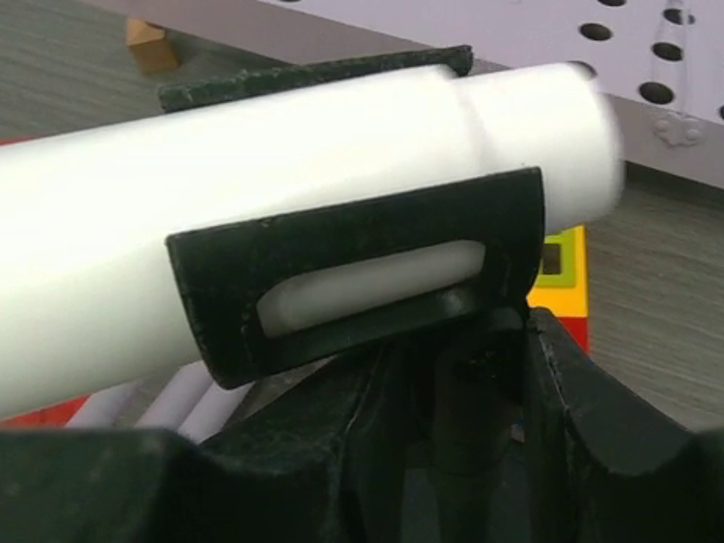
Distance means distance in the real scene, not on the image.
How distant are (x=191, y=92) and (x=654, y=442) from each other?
7.6 centimetres

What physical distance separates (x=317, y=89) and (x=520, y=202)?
34mm

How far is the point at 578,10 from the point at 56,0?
399 mm

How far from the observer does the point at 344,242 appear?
3.34 inches

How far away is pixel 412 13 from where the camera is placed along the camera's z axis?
1.252ft

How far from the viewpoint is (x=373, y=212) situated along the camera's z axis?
3.40 inches

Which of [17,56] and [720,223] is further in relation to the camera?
[17,56]

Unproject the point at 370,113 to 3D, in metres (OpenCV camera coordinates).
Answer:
(0.001, -0.022, 0.093)

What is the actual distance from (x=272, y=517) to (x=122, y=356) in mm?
42

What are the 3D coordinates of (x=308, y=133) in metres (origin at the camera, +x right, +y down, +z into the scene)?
(-0.007, -0.018, 0.091)

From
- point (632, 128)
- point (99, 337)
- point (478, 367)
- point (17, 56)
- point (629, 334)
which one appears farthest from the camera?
point (17, 56)

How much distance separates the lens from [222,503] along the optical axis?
0.05 metres

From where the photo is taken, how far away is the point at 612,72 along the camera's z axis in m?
0.34

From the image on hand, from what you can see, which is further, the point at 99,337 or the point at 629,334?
the point at 629,334

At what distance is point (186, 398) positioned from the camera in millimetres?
289

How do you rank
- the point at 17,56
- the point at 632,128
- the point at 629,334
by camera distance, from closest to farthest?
the point at 632,128 → the point at 629,334 → the point at 17,56

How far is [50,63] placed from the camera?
50.9 cm

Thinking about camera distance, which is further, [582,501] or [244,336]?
[244,336]

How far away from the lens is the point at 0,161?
0.09 meters

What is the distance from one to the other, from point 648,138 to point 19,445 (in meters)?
0.29

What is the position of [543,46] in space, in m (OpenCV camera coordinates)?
(0.101, -0.125, 0.359)

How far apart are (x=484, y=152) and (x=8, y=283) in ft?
0.19

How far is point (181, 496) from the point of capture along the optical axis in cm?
4.2
